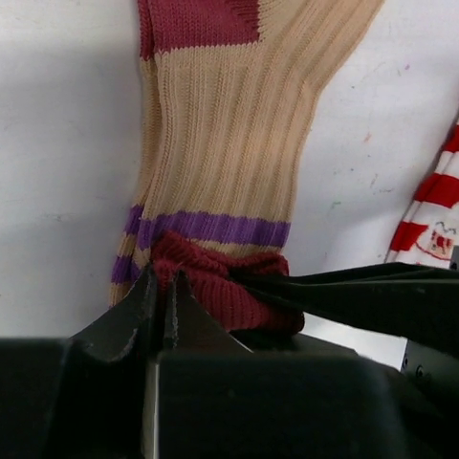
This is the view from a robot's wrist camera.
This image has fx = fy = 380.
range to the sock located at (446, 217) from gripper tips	8 inches
